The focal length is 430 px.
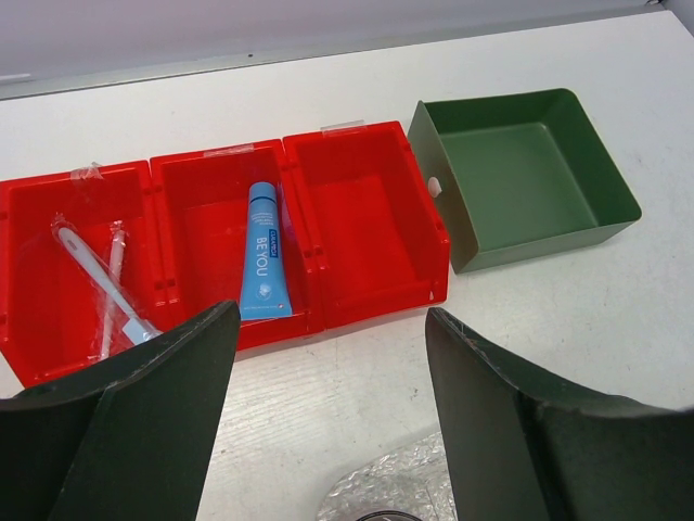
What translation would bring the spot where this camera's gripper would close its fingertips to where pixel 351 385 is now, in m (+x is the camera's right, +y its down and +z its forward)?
(0.012, 0.094, 0.245)

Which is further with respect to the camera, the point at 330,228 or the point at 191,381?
the point at 330,228

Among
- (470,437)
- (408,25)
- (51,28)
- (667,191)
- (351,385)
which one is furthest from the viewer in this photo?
(408,25)

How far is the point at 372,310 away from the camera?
0.388 meters

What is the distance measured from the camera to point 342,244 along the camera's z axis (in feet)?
1.461

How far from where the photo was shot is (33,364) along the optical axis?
32.1cm

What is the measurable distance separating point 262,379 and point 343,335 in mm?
85

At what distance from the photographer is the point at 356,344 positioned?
411mm

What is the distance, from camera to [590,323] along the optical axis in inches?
17.52

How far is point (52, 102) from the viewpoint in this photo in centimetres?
48.2

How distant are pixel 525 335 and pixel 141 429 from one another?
0.417 metres

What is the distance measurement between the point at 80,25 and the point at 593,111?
0.642 meters

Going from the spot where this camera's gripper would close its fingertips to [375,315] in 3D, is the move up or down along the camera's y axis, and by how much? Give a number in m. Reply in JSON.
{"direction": "down", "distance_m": 0.029}

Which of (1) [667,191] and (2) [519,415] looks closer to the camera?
(2) [519,415]

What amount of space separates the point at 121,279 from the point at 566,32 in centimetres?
69.1

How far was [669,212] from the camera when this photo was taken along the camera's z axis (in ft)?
1.690

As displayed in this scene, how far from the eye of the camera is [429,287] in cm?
39.5

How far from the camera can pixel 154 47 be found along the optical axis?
1.699 ft

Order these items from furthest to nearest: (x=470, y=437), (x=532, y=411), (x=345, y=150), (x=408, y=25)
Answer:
(x=408, y=25), (x=345, y=150), (x=470, y=437), (x=532, y=411)

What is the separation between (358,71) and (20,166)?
0.405m

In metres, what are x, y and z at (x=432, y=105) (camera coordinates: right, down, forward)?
(0.097, -0.176, 0.471)

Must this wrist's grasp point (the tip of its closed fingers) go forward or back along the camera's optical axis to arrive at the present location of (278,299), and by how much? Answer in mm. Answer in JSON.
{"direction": "forward", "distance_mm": 222}

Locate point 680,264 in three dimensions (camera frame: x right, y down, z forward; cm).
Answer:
(38.8, -0.1, 48.7)

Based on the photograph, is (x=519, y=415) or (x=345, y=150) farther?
(x=345, y=150)

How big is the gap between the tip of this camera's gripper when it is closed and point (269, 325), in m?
0.225

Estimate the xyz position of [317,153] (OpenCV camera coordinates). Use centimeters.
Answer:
(-2.7, -11.0, 42.1)

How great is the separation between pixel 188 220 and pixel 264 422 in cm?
21.4
